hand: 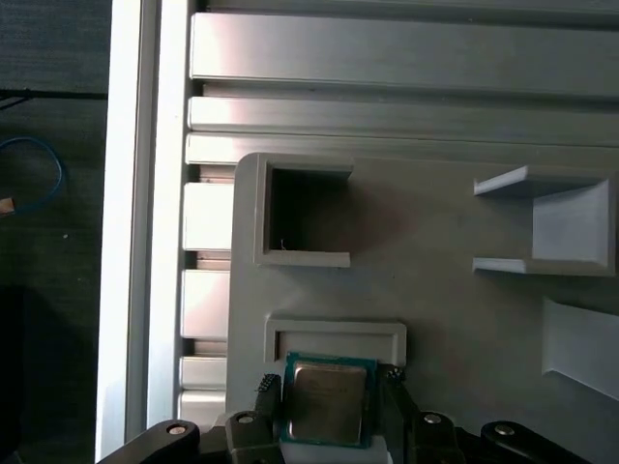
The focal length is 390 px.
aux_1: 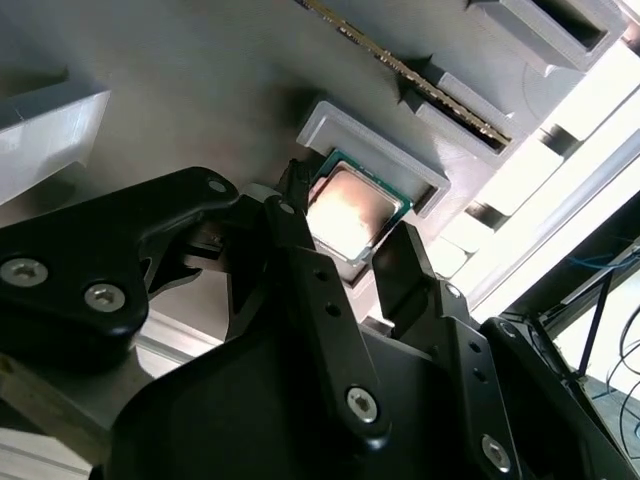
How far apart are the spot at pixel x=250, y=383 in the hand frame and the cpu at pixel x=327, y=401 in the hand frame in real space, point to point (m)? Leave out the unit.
0.036
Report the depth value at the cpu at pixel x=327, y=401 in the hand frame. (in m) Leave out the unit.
0.155
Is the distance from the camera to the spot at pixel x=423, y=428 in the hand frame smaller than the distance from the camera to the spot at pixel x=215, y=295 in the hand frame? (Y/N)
Y
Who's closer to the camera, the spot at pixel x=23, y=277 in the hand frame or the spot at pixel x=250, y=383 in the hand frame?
spot at pixel x=250, y=383 in the hand frame
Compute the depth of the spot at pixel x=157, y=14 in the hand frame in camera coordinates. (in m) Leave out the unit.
0.180
